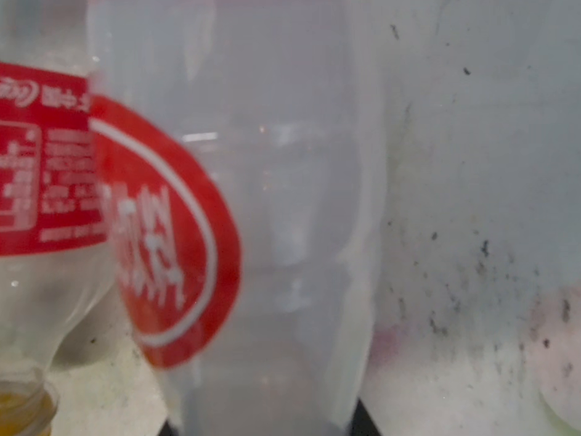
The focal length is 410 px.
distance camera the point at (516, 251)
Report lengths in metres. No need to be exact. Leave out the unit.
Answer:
0.13
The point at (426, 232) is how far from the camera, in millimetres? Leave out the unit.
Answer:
125
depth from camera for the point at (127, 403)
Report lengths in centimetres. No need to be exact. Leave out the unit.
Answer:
13
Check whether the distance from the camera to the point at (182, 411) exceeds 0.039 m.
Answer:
Yes.
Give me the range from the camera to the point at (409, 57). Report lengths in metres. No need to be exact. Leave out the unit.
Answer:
0.12
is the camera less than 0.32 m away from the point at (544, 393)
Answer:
Yes.
